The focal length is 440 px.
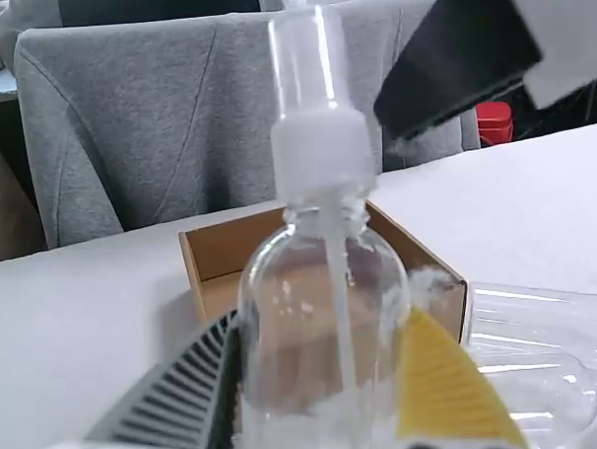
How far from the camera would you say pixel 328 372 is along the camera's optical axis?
10.6 cm

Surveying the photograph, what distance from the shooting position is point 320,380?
0.11 metres

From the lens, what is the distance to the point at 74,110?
43.4 centimetres

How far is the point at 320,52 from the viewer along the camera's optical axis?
102 millimetres

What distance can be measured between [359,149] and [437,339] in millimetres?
48

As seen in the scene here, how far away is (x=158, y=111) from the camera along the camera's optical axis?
17.31 inches

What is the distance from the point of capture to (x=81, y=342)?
1.084 feet

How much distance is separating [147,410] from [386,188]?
44.2cm

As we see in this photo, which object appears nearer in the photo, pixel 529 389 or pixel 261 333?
pixel 261 333

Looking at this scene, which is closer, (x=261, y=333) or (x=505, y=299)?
(x=261, y=333)

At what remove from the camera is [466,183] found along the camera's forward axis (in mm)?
494

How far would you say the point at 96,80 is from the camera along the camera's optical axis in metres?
0.42

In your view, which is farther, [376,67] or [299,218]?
[376,67]

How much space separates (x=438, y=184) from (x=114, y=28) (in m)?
0.36

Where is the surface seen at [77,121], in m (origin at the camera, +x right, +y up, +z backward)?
(-0.217, 0.101, -0.440)

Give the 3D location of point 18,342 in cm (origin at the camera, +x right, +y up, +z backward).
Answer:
(-21.0, -8.9, -33.7)

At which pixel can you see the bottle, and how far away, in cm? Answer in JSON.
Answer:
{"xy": [317, 280], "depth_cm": 10.2}

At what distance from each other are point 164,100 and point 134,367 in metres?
0.26
